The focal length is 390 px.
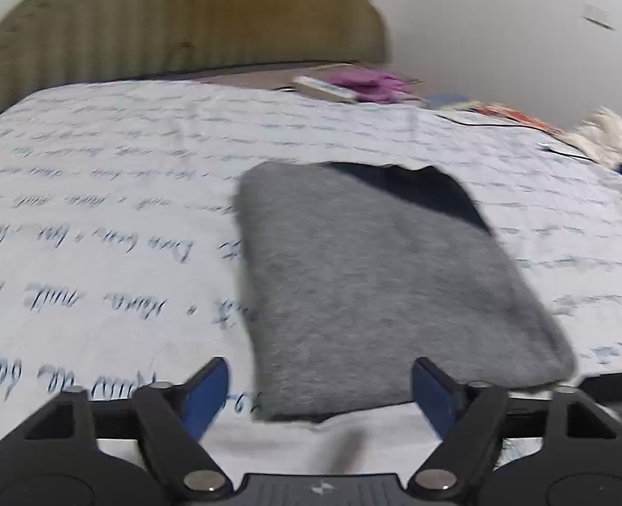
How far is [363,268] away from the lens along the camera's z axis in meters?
0.250

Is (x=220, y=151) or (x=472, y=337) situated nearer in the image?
(x=472, y=337)

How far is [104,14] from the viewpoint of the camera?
2.496ft

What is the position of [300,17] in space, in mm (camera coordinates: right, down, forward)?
(-47, -928, 1358)

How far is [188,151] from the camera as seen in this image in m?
0.443

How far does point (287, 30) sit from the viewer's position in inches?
52.61

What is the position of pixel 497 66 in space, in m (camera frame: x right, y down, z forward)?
(0.991, -1.011, 1.777)

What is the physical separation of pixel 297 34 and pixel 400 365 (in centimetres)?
152.3

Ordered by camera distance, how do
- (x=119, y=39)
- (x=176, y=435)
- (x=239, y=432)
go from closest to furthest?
(x=176, y=435) → (x=239, y=432) → (x=119, y=39)

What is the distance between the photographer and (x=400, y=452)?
16.9 centimetres

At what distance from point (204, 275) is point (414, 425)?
16.4 centimetres

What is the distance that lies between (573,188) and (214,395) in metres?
0.704

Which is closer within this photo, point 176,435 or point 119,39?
point 176,435

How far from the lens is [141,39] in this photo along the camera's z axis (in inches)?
35.06

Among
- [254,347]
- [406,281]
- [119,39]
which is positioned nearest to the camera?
[254,347]

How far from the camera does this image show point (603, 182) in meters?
0.615

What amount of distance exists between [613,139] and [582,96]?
1195 millimetres

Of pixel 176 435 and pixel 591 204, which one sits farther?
pixel 591 204

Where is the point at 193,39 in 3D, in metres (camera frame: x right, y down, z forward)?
(-0.356, -0.646, 1.031)

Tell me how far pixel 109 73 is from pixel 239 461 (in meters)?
1.032

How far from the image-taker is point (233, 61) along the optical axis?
3.950 feet

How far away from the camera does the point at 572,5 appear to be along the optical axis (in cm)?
141.5

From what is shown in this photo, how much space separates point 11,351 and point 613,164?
3.541ft
